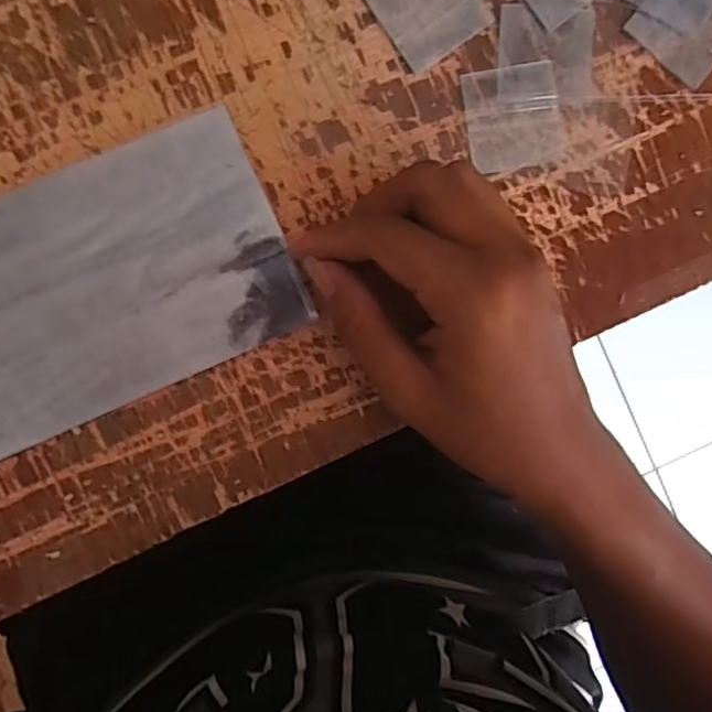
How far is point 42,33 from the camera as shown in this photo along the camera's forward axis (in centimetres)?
25.5

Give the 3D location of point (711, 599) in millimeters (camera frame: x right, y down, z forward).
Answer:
(169, 115, 311)

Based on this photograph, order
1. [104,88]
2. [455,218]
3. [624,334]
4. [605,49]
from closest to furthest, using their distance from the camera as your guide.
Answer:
[455,218]
[104,88]
[605,49]
[624,334]

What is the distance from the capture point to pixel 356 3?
0.271 metres

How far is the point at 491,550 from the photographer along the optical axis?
43.4 centimetres

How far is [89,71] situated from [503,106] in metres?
0.190

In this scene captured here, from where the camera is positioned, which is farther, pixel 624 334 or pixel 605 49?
pixel 624 334

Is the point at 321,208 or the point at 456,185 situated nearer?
the point at 456,185

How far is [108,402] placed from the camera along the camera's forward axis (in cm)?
27.5

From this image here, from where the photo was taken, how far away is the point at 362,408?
0.961ft

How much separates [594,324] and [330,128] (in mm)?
159

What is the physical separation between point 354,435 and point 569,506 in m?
0.097

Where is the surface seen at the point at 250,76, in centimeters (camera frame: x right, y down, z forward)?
(-4.8, -12.7, 26.8)

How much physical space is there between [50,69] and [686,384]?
1.525 meters

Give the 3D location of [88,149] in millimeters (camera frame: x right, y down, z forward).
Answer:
(-120, -92, 262)

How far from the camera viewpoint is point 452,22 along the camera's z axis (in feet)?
0.906

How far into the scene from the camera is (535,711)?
347mm

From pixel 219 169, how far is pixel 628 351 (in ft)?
4.850

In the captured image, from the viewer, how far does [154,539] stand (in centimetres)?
28.8

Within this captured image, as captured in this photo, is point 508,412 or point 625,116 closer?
point 508,412

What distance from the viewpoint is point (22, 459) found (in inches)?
10.79

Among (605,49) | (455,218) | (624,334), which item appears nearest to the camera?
(455,218)

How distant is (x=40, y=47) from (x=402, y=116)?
0.165 m
